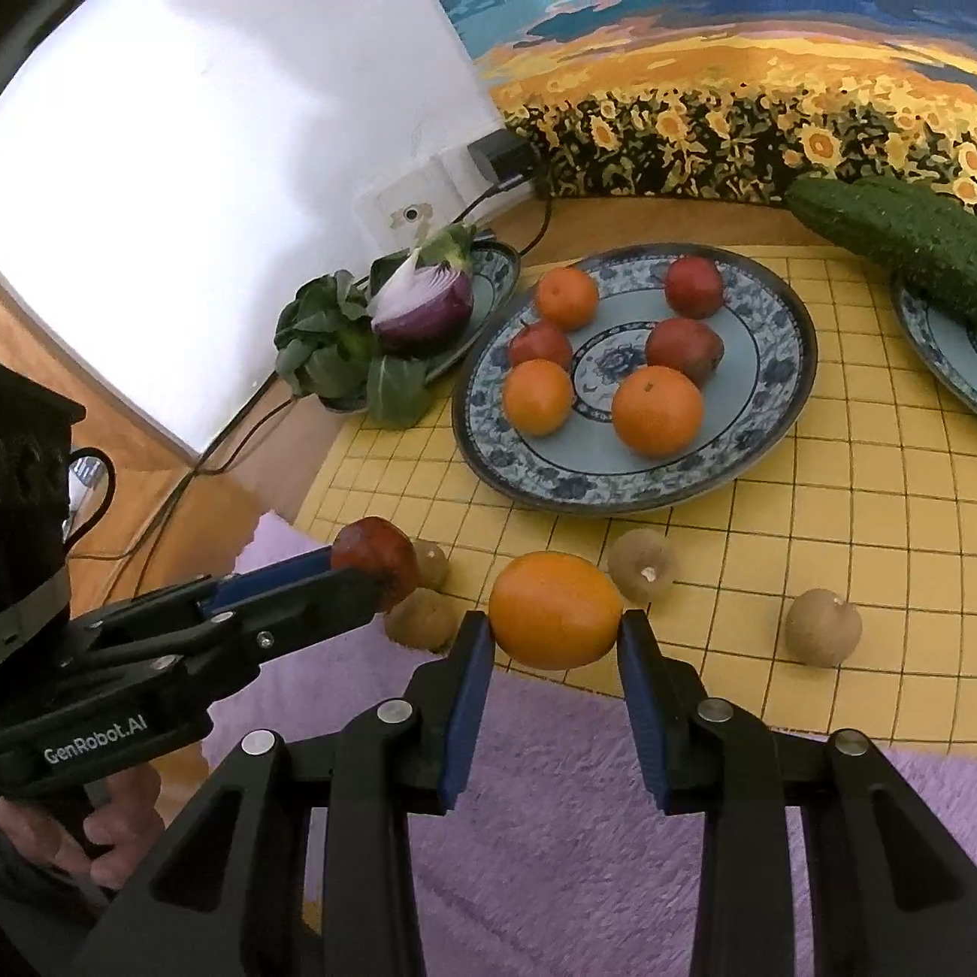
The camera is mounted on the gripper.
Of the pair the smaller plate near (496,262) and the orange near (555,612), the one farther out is the smaller plate.
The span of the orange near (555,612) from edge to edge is 0.034 m.
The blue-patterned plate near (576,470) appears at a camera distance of 0.194 m.
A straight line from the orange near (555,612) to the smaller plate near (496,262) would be 0.290 m long.
